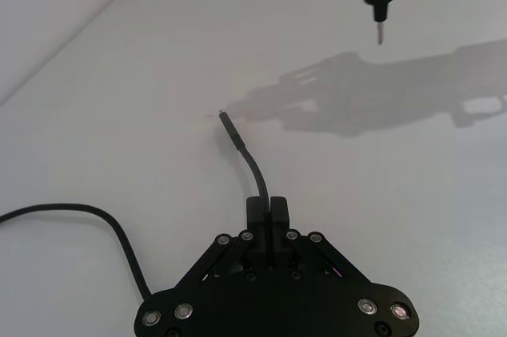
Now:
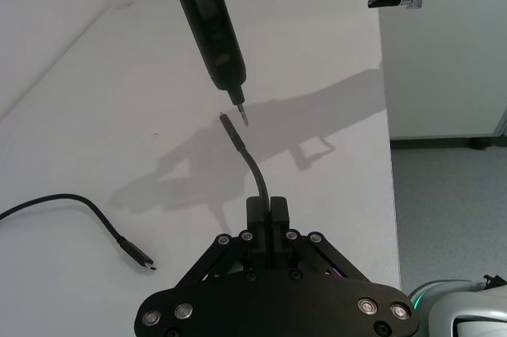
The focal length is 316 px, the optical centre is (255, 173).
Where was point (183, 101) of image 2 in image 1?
[243, 75]
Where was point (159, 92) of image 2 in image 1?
[212, 62]
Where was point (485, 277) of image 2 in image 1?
out of view
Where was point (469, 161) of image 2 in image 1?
out of view
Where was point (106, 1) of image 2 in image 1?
out of view
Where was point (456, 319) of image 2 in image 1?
out of view
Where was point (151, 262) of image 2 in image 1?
hidden
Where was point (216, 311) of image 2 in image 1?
on the gripper
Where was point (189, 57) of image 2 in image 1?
[248, 24]
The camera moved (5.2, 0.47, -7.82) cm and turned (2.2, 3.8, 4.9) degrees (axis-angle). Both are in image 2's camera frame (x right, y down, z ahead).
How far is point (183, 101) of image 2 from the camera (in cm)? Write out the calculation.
Same point in image 1: (243, 75)
Lens distortion: small
Corrected for the turn = (243, 75) rotated by (-2.2, -3.8, -4.9) degrees = (214, 90)
Disparity in x = 214 - 183 = 31 px
Pixels from centre = 214 - 255 = -41 px
Depth = (focal length × move right - pixels from centre × move ahead) / disparity = (316 × 5.2 - (-41) × (-7.82)) / 31 = (1643.2 - 320.62) / 31 = 1322.58 / 31 = 42.7 cm
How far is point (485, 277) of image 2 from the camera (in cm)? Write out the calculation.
Same point in image 1: out of view, so can't triangulate
Estimated depth ≈ 92.0 cm
